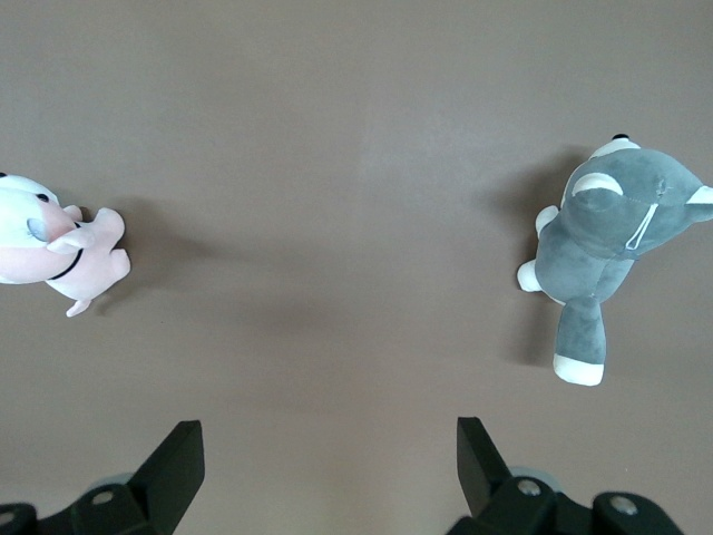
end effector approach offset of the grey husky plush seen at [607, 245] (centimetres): 27.3
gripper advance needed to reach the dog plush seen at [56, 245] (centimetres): 28.0
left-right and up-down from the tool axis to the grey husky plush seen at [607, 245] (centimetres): 26.4 to the right, then 5.2 up
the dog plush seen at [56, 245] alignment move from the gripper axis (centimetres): 29.4 to the left, then 5.2 up
